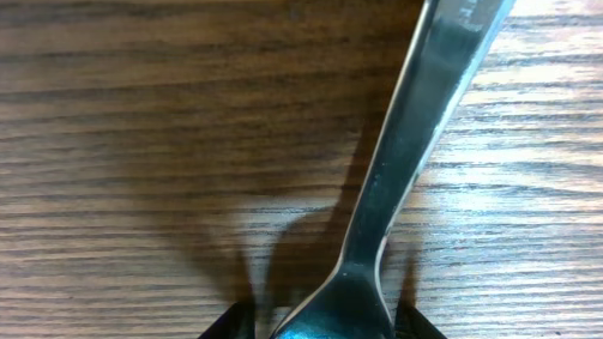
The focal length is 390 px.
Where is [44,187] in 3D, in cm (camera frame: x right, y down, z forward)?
(-4.9, 0.3, 7.7)

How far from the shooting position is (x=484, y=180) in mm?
68

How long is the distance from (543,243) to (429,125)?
1.55 inches

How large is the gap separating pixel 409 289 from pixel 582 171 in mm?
42

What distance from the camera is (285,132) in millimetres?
66

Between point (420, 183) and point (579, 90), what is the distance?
0.094 ft

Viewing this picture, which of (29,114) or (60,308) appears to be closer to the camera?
(29,114)

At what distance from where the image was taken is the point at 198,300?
0.305 ft

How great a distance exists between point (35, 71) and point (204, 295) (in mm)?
56

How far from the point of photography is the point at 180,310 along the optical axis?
96mm

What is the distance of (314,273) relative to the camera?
0.085m

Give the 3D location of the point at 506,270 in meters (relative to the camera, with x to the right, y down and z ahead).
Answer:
(0.044, 0.022, 0.081)

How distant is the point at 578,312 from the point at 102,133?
109mm

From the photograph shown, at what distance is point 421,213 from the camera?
2.89 inches

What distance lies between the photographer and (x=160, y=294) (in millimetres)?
93

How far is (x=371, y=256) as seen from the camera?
77mm

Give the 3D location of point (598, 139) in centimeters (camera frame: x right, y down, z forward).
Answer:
(5.0, -0.5, 6.2)

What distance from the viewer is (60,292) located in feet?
0.311

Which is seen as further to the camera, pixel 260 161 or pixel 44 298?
pixel 44 298
